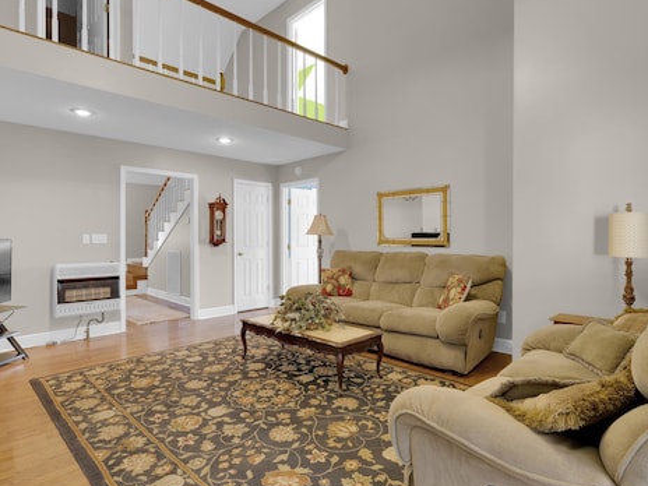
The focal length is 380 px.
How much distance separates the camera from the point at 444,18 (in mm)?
4548

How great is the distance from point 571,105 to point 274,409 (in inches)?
131

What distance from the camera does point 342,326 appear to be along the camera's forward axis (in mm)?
3471

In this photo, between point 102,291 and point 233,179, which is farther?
point 233,179

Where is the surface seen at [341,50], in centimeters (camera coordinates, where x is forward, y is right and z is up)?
(579, 26, 289)

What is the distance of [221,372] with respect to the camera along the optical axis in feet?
11.3

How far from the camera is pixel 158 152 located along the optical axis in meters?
5.30

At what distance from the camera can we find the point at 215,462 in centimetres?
208

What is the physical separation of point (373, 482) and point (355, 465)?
16cm

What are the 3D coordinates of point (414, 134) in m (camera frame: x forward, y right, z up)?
(4.84, 1.13, 1.36)

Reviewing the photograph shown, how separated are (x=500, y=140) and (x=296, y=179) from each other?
3300mm

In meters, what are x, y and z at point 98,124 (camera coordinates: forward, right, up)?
(4.30, -2.52, 1.32)

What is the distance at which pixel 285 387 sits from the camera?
3.08 meters

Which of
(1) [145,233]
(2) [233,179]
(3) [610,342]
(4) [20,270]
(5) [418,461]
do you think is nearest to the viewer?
(5) [418,461]

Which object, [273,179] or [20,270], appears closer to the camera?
[20,270]

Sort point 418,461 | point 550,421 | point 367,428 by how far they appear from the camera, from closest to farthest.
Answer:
1. point 550,421
2. point 418,461
3. point 367,428

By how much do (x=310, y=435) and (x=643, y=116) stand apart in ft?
10.7

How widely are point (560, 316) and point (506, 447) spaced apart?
2272 mm

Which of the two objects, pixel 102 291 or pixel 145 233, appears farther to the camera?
pixel 145 233

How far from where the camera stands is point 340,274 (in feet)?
16.5

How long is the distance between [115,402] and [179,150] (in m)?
3.71

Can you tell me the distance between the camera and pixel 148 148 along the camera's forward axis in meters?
5.22

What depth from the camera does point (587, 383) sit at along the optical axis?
134 centimetres
